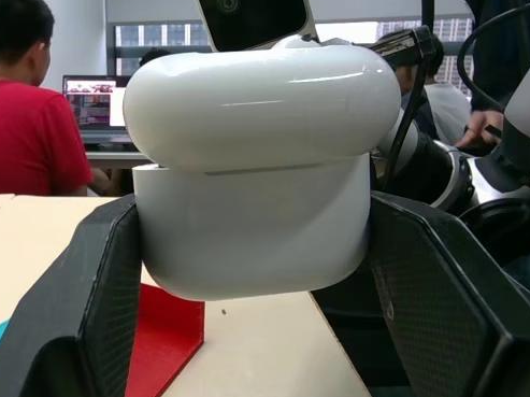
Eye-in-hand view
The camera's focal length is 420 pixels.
How wide should I open the fingers to get around the white case (m)? No need to be exact. Just the number. -> 0.05
How much distance separates the camera from the white case (m)? No need to be exact. Just the number. -> 0.08
